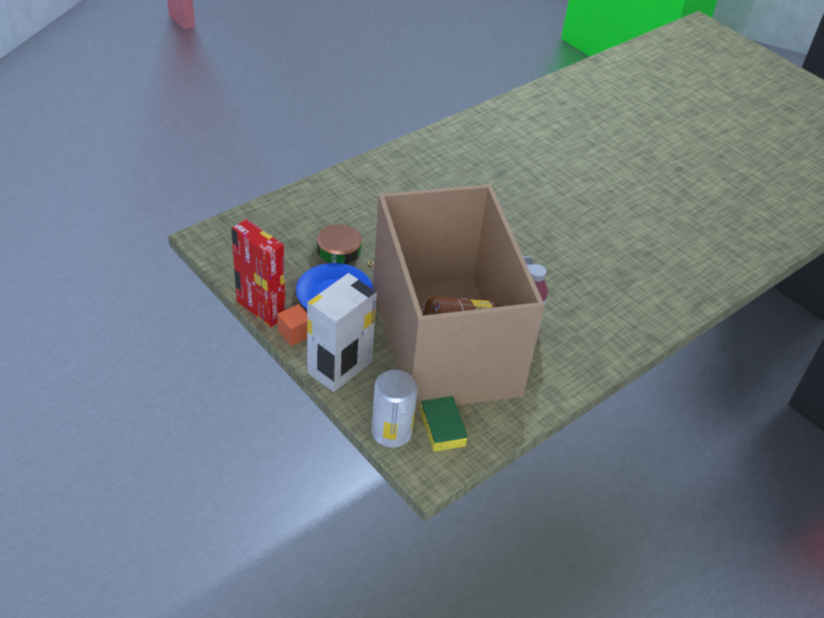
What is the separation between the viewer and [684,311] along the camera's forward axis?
1.856 meters

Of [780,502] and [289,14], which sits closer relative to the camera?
[780,502]

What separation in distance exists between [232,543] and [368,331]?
1087mm

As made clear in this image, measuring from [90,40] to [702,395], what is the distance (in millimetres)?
2801

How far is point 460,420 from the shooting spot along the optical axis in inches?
63.00

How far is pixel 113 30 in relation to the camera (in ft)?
13.569

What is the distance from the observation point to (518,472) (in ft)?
8.900

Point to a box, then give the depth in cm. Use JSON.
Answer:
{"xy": [340, 331], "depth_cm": 156.6}

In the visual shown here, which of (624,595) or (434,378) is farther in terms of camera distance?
(624,595)

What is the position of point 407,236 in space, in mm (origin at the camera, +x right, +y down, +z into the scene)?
(-8, -129, 1760)

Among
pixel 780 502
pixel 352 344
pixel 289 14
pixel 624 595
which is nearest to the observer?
pixel 352 344

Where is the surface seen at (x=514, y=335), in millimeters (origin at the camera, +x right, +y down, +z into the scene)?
(161, 41, 1560)

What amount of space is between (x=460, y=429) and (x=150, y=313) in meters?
1.694

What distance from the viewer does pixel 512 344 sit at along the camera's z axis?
5.168 feet

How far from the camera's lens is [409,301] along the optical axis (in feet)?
5.042

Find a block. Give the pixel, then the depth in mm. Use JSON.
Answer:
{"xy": [293, 324], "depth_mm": 1700}

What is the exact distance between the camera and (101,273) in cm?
313.0

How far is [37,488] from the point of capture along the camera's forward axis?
2.567 metres

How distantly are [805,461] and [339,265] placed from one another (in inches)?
65.35
